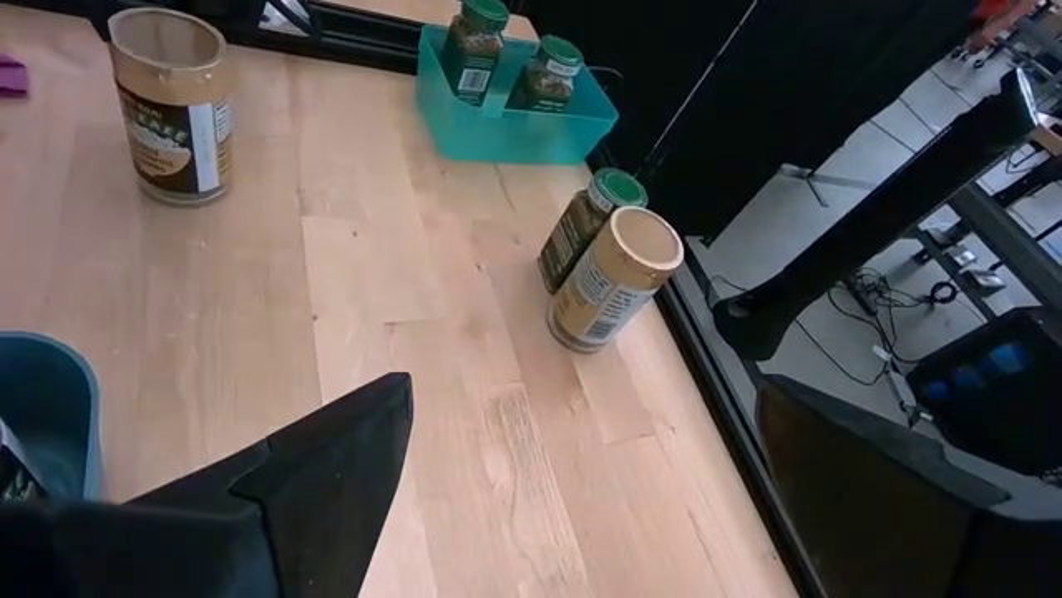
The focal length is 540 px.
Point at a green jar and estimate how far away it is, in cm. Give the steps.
Position in the image: (543, 90)
Edge pixels: (534, 109), (566, 40)
Apparent size = √((566 - 534)² + (109 - 40)²) = 76 px
Actual size ≈ 6.8 cm
Distance = focal length · actual size / apparent size = 540 · 6.8 / 76 = 48.3 cm
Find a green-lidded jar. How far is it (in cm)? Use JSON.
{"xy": [614, 190], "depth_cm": 39.8}
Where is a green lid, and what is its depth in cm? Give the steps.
Position in the image: (558, 49)
Edge pixels: (540, 40), (581, 60)
Apparent size = √((581 - 540)² + (60 - 40)²) = 46 px
Actual size ≈ 4.1 cm
Distance = focal length · actual size / apparent size = 540 · 4.1 / 46 = 48.1 cm
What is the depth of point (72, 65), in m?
0.406
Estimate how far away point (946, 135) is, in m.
1.304
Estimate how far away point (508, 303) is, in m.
0.436
